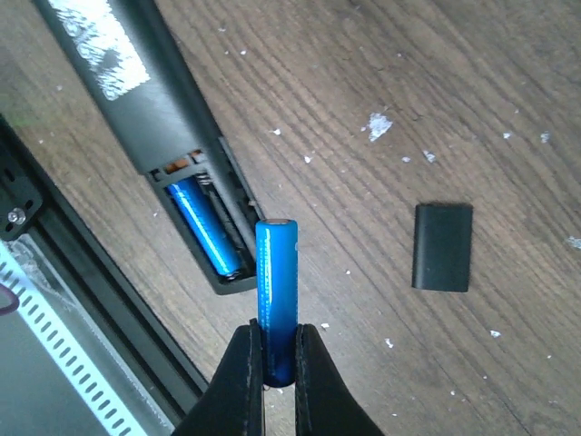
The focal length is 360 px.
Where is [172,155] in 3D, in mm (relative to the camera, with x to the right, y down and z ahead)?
(-41, -22, 125)

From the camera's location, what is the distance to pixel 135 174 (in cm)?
31.5

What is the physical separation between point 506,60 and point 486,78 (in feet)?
0.054

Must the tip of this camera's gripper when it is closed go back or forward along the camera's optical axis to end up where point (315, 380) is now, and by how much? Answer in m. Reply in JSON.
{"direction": "back", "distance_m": 0.032}

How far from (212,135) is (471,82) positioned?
20.9 cm

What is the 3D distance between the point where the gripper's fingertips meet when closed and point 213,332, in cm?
24.1

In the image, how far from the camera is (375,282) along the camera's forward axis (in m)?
0.278

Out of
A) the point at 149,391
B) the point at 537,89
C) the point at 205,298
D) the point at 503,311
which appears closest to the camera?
the point at 537,89

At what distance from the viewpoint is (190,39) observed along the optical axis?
0.290m

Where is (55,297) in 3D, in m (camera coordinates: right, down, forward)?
(-0.231, 0.079, 0.348)

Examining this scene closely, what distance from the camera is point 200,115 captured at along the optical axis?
4.72 inches

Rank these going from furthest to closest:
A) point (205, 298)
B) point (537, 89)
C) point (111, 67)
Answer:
point (205, 298), point (537, 89), point (111, 67)

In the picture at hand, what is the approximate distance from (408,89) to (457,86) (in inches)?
1.29

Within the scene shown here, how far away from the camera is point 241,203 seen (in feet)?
0.428

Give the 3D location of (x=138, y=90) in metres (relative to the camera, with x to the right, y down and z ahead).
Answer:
(-0.050, -0.042, 0.116)

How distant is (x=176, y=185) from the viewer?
0.434 ft

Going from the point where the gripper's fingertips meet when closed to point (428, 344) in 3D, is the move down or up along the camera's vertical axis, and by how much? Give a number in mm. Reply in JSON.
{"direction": "down", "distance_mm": 64}

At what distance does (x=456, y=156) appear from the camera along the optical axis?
25.4 cm

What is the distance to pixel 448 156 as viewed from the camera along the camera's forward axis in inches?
10.06

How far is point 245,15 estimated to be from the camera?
0.277 metres

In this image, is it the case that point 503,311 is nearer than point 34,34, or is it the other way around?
point 503,311

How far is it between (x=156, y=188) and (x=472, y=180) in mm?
219

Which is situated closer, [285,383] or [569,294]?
[285,383]

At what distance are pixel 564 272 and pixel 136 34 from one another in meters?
0.294

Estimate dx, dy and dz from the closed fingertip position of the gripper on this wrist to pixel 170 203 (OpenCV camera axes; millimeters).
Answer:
(-47, -40, 41)

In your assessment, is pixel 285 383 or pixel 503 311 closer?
pixel 285 383

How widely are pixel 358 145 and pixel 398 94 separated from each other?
0.046 meters
